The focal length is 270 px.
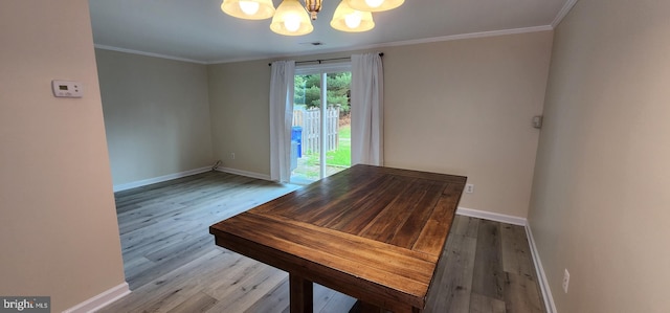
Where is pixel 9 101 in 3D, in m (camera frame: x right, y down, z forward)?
(-1.69, -0.29, 1.41)

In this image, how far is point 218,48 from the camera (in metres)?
3.99

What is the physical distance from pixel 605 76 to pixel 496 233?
6.63 feet

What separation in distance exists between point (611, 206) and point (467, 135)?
7.08 feet

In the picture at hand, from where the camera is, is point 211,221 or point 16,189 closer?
point 16,189

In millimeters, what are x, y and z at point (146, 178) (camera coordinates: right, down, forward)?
(-3203, 373, 4605)

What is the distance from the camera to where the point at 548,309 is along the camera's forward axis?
1.78 meters

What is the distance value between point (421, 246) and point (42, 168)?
6.80ft

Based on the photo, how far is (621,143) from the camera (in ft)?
3.69

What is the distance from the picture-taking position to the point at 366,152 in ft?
12.4

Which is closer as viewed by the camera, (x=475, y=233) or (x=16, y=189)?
(x=16, y=189)

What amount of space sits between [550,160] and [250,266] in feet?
8.67

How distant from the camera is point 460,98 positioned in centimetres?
319

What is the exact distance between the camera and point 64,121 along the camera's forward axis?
1589 millimetres

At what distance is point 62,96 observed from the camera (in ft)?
5.13

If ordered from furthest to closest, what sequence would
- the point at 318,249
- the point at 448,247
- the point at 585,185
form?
the point at 448,247
the point at 585,185
the point at 318,249

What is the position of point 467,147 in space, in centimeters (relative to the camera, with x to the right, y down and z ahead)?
(158, -11, 323)

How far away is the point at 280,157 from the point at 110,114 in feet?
8.45

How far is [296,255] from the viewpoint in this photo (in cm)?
101

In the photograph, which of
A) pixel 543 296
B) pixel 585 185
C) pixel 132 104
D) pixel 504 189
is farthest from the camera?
pixel 132 104

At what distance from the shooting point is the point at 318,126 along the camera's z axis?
4.52 m

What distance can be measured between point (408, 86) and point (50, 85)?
3238 mm

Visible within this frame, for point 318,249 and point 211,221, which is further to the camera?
point 211,221
